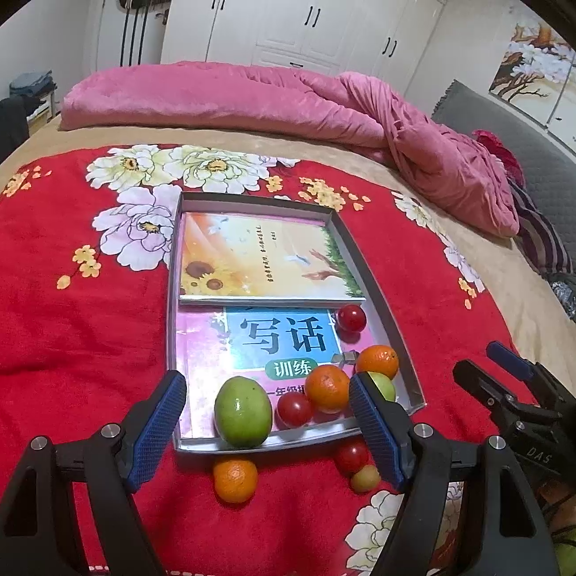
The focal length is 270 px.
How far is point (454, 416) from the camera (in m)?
0.249
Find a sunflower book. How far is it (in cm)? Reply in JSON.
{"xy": [257, 257], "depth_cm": 31.2}
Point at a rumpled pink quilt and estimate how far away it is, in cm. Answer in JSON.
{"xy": [275, 101], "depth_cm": 57.4}
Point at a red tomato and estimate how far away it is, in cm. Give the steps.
Location: (294, 409)
Endpoints: (279, 418), (309, 401)
Apparent size = √((309 − 279)² + (418 − 401)²) = 34 px
Physical size ≈ 2.7 cm
Distance from the camera = focal length × physical size / apparent size = 270 × 2.7 / 34 = 21.4 cm
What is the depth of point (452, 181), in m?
0.539
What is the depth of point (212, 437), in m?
0.194
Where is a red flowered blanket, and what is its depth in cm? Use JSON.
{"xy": [45, 319], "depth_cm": 19.9}
